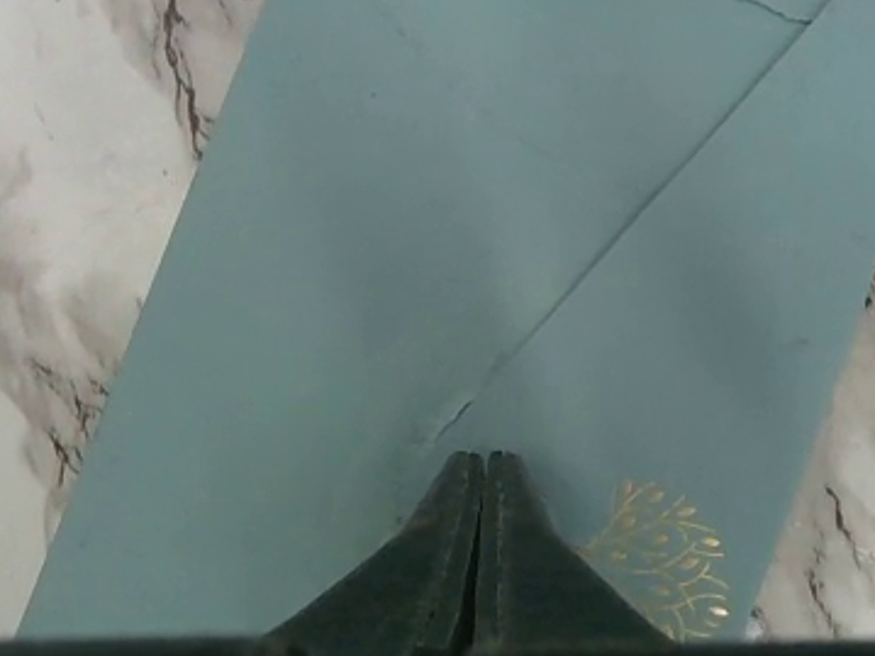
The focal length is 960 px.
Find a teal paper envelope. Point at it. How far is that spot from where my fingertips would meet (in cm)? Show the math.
Where the fingertips would meet: at (491, 478), depth ~ 14.9 cm
Teal paper envelope: at (552, 181), depth ~ 15.5 cm
Forward = object depth - fingertip depth = 15.5 - 14.9 = 0.6 cm
Right of the fingertips ~ 1.0 cm
Down from the fingertips ~ -4.7 cm
Total distance = sqrt(forward**2 + right**2 + down**2) = sqrt(0.6**2 + 1.0**2 + (-4.7)**2) = 4.8 cm
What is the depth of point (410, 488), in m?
0.155
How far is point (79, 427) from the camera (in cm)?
15.8
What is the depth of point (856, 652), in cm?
3.3
